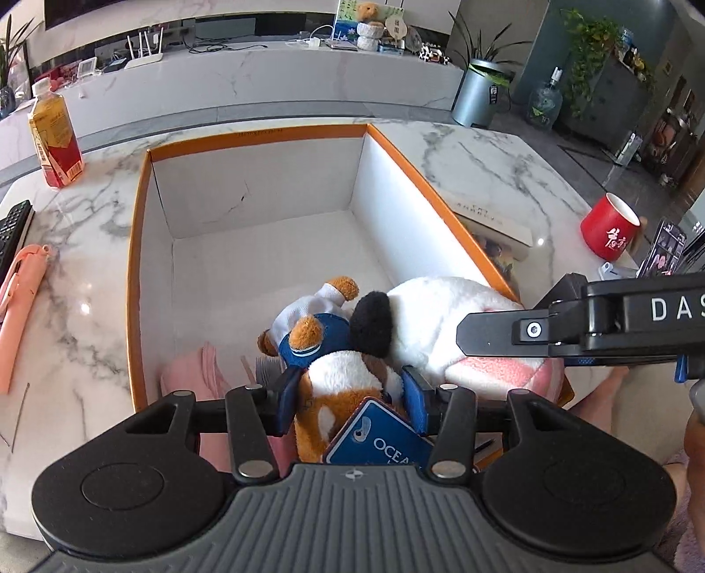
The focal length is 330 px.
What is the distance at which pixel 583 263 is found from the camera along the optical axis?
0.43m

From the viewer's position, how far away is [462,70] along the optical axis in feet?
5.29

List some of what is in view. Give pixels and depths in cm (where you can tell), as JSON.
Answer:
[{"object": "panda", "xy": [441, 309], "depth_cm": 15.0}, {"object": "drink bottle", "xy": [53, 132]}, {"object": "brown-and-white plush dog", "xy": [339, 375], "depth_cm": 13.2}]

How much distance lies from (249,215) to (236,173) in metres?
0.06

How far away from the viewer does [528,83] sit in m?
2.00

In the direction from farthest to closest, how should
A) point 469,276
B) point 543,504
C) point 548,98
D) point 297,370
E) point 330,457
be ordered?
point 548,98 → point 469,276 → point 297,370 → point 330,457 → point 543,504

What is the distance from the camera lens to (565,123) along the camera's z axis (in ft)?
7.13

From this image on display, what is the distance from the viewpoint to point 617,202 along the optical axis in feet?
1.38

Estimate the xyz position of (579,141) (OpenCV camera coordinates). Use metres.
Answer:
(2.139, -1.463, 2.325)

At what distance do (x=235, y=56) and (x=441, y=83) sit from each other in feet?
3.94

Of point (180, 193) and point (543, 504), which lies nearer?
point (543, 504)

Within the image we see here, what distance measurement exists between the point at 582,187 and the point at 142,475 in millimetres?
2339

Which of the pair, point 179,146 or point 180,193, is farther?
point 180,193

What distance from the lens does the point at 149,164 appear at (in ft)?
0.75

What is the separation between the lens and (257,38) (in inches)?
53.95

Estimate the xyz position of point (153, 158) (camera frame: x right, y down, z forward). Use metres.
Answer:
(-0.175, -0.122, 0.235)

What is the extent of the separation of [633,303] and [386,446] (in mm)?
93

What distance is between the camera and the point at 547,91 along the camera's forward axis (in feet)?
6.30
